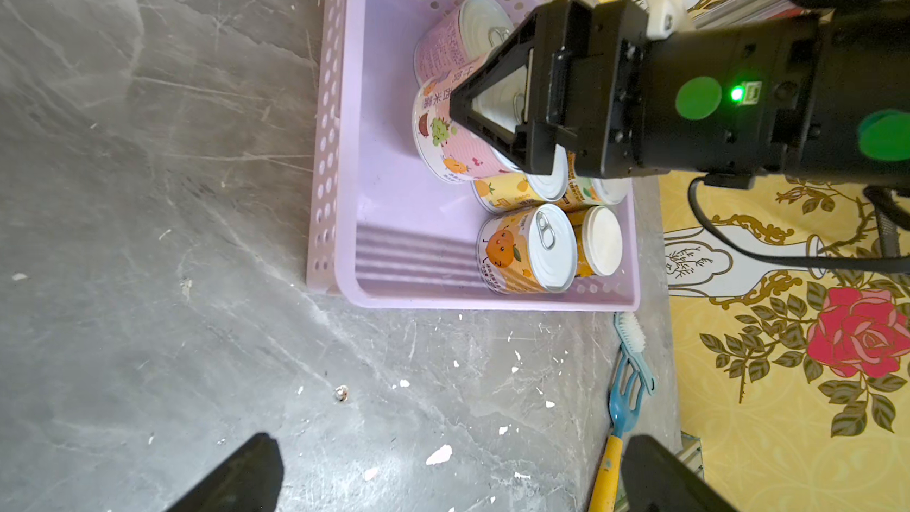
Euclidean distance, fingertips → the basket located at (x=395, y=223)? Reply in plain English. Distance from the fingertips to the basket located at (x=395, y=223): 21.4 cm.
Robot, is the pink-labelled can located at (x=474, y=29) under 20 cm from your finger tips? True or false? false
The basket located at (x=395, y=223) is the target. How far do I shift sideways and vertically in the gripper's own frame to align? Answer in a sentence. Go 4.1 cm left and 2.7 cm down.
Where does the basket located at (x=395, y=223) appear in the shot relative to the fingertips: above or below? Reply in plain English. The basket located at (x=395, y=223) appears above the fingertips in the shot.
